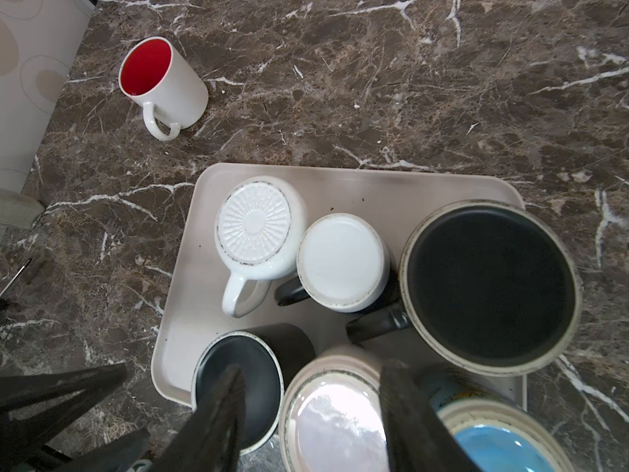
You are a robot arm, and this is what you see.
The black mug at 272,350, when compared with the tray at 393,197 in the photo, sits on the left.
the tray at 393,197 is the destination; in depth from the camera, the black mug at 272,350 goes farther
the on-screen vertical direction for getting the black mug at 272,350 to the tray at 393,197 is up
